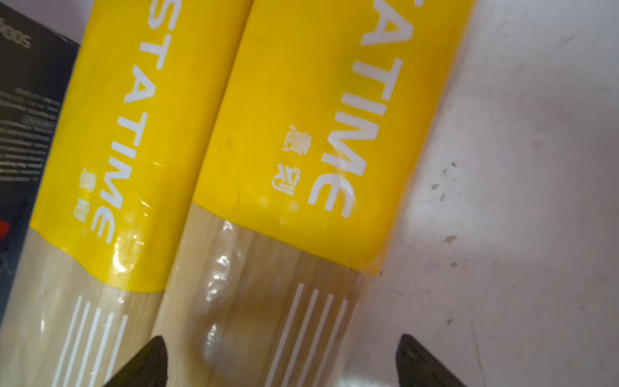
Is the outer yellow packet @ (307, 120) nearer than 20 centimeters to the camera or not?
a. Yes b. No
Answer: a.
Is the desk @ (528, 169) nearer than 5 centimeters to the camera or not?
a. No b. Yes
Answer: a.
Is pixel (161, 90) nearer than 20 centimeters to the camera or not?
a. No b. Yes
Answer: b.
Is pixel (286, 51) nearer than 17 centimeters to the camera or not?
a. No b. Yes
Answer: b.
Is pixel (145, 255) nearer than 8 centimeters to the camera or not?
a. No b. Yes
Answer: a.
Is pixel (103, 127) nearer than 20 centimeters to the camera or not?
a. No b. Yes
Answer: b.
